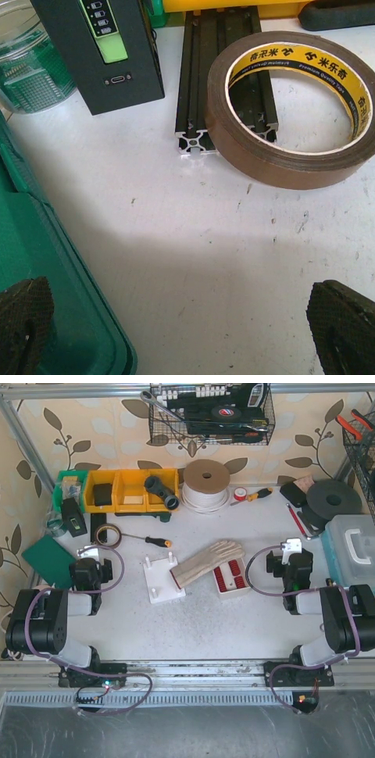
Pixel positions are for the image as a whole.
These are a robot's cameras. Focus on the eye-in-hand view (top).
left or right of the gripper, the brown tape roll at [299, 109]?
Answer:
Right
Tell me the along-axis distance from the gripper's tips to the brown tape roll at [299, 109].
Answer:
Roughly 131mm
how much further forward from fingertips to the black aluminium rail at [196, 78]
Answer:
Roughly 151mm
